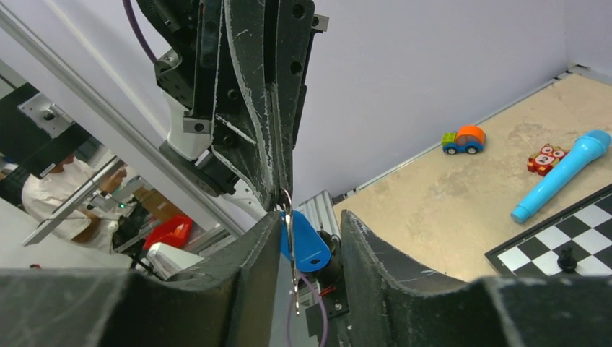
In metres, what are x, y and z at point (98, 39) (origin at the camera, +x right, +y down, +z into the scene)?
(-0.498, -0.322, 0.722)

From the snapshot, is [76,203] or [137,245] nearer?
[76,203]

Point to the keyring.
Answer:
(286, 196)

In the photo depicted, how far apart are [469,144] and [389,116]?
8.41 inches

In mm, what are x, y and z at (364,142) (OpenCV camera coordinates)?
(148, -99, 888)

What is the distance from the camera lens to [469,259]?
0.59 metres

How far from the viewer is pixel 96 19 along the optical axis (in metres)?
0.70

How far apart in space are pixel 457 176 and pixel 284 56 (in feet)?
2.23

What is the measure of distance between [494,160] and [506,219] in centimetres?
17.1

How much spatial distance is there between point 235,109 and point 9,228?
3029 millimetres

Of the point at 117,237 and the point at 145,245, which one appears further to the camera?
the point at 117,237

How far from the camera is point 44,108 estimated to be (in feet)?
3.13

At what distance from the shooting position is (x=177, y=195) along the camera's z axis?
111.0 cm

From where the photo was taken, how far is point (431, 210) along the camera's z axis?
72.0 cm

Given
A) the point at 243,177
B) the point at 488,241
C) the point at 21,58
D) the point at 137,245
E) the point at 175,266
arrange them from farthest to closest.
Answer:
the point at 137,245, the point at 175,266, the point at 21,58, the point at 488,241, the point at 243,177

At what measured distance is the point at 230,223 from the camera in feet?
3.06

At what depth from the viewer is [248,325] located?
0.268ft

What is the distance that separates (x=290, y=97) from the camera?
17.3 centimetres
